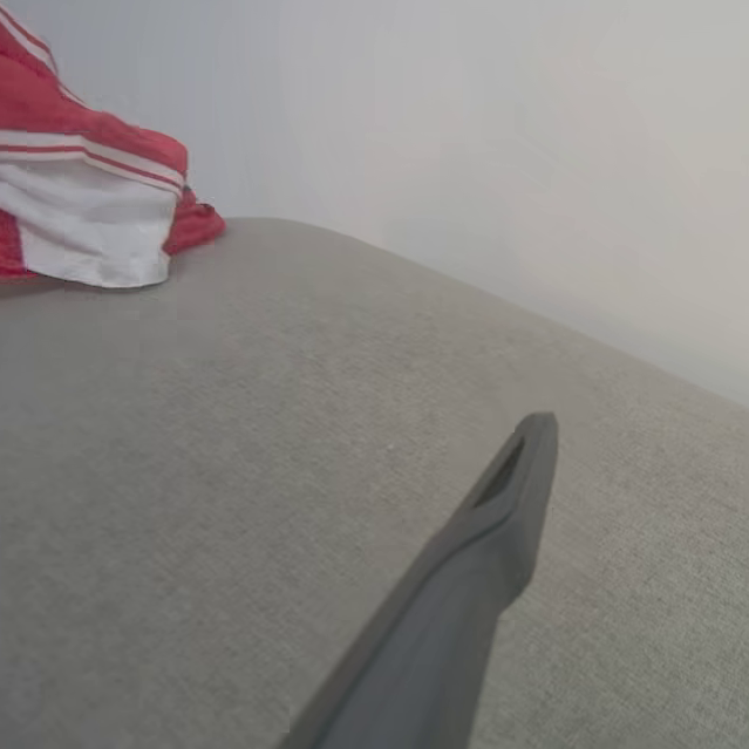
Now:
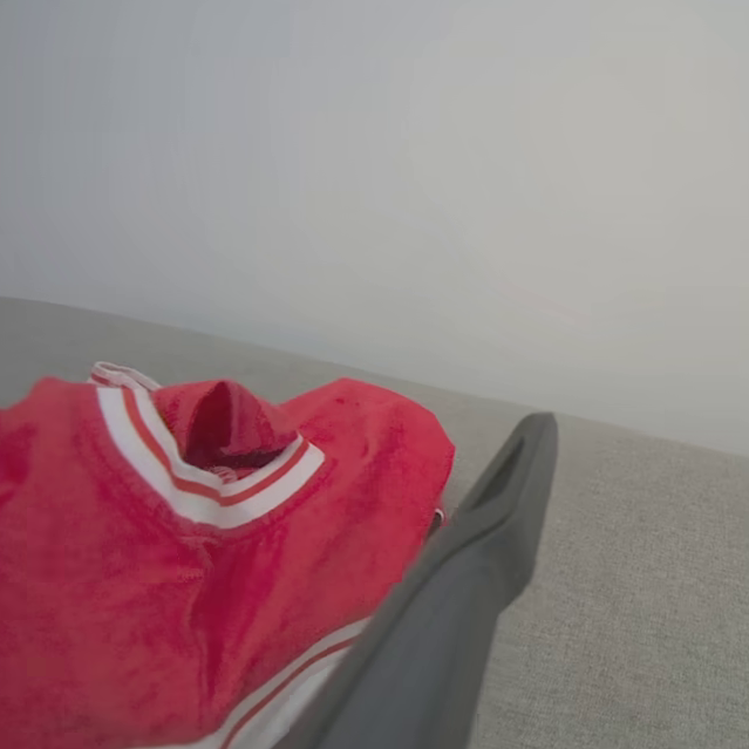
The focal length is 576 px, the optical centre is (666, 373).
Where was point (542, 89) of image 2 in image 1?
out of view
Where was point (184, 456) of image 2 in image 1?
hidden
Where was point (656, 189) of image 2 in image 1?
out of view
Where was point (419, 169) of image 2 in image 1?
[727, 118]
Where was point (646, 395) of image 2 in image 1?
out of view
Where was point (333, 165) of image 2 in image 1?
[631, 112]
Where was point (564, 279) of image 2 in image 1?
out of view
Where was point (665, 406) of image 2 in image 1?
out of view
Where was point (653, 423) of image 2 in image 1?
out of view
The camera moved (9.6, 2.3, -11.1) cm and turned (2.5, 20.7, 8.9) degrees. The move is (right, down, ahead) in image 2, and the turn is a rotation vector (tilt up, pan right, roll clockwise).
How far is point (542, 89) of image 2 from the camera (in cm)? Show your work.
In image 1: out of view, so can't triangulate
Depth ≈ 54.2 cm
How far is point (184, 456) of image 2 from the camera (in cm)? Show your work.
In image 1: hidden, so can't triangulate
Depth ≈ 18.7 cm
